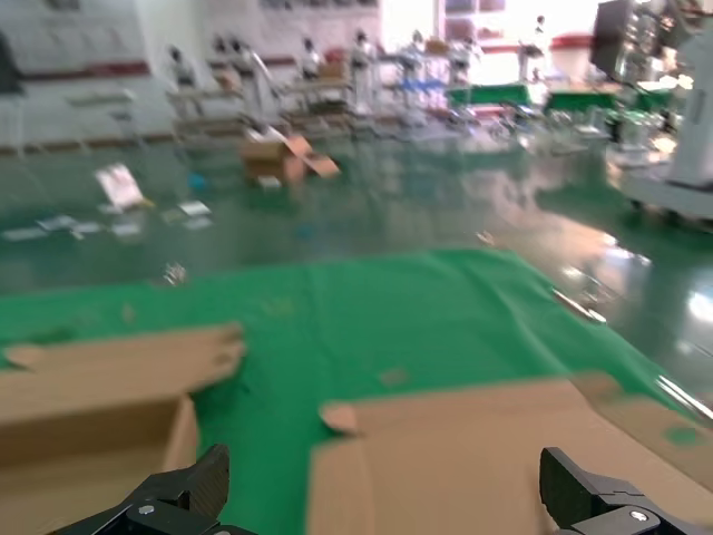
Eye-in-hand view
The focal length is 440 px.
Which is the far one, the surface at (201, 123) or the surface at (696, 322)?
The surface at (201, 123)
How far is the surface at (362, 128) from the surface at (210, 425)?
Approx. 21.5 ft
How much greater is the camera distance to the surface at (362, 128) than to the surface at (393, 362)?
Approx. 19.8 ft
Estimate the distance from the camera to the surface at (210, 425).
Approx. 1.5 ft
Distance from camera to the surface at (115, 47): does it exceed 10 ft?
Yes
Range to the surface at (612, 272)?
Approx. 8.4 ft
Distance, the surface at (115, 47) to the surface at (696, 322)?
Approx. 23.7 ft
